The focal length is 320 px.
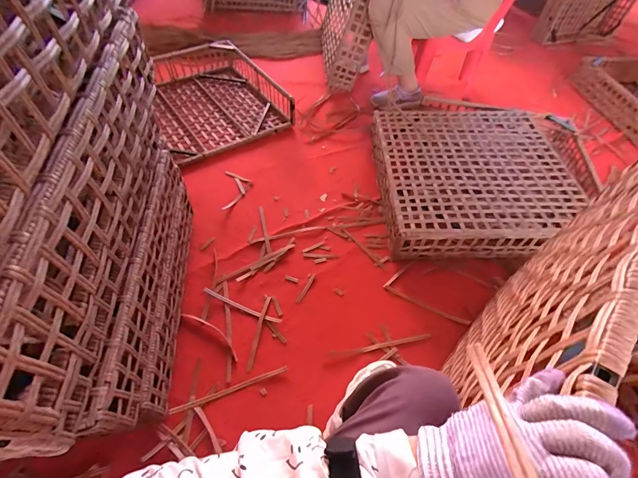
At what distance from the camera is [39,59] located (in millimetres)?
312

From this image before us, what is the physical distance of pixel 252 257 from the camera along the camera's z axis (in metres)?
0.997

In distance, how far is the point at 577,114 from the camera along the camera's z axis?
1622 millimetres

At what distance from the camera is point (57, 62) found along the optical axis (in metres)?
0.348

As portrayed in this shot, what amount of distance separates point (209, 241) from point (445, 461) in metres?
0.920

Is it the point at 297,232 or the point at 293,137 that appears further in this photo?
the point at 293,137

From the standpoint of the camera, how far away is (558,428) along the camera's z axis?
190 mm

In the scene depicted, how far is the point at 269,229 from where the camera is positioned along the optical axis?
41.59 inches

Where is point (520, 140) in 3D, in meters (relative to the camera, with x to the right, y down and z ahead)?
(0.751, -0.366, 1.189)

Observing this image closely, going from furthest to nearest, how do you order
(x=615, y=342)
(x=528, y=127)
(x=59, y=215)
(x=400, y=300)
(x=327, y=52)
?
(x=327, y=52) → (x=528, y=127) → (x=400, y=300) → (x=59, y=215) → (x=615, y=342)

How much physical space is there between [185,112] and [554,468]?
1.669m

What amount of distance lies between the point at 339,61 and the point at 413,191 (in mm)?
869

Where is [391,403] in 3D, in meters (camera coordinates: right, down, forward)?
(0.086, 0.195, 0.378)

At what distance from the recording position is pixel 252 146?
1.348 meters

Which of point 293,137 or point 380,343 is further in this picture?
point 293,137

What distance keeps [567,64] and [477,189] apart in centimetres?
154.2

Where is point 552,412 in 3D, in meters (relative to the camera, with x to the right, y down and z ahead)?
(0.147, 0.109, 0.201)

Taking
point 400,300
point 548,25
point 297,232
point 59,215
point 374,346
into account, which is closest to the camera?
point 59,215

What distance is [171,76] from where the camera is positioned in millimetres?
1545

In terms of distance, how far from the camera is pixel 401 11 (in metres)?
1.252

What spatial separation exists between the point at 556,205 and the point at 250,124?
119.9cm

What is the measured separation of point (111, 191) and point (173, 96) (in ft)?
4.220

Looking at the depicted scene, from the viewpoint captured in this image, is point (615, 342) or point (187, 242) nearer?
point (615, 342)
